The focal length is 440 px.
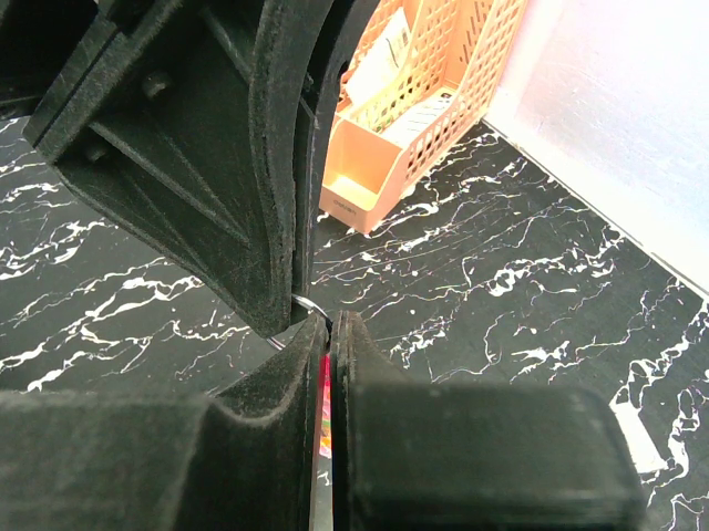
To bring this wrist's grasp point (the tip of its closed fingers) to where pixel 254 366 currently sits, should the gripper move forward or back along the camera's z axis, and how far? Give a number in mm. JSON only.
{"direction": "forward", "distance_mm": 259}

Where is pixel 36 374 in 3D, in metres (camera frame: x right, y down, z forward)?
(-0.291, 0.096, 0.392)

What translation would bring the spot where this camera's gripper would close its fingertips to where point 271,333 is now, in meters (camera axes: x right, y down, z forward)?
(-0.019, 0.004, -0.008)

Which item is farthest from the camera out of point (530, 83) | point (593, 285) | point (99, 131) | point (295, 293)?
point (530, 83)

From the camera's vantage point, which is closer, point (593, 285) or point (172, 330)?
point (172, 330)

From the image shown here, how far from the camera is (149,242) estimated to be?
12.3cm

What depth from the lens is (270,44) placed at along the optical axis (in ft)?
0.259

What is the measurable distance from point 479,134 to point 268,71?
594 millimetres

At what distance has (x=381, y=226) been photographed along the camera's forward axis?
20.24 inches

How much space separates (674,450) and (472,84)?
441 millimetres

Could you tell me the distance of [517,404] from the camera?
3.4 cm

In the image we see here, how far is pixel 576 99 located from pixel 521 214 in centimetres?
16.0

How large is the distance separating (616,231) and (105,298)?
587mm

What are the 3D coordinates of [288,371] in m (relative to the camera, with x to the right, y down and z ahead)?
(-0.014, 0.021, 0.089)

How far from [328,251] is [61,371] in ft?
0.921

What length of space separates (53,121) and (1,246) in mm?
485

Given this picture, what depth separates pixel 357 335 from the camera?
11.4 cm

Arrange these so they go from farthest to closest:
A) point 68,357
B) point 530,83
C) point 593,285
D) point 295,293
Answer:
point 530,83 → point 593,285 → point 68,357 → point 295,293

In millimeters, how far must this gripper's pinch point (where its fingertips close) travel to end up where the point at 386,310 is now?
305

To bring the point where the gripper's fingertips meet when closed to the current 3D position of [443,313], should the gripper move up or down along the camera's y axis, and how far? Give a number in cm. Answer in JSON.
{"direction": "down", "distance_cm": 2.9}

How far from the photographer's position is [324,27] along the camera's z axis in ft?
0.315

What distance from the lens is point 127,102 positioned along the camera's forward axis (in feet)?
0.327

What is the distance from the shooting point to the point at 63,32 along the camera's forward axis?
9.1cm

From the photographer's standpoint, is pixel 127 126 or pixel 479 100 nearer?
pixel 127 126

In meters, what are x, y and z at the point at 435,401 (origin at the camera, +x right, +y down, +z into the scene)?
(0.006, 0.010, 0.034)

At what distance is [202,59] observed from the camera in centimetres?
9.5

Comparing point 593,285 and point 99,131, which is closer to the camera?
point 99,131
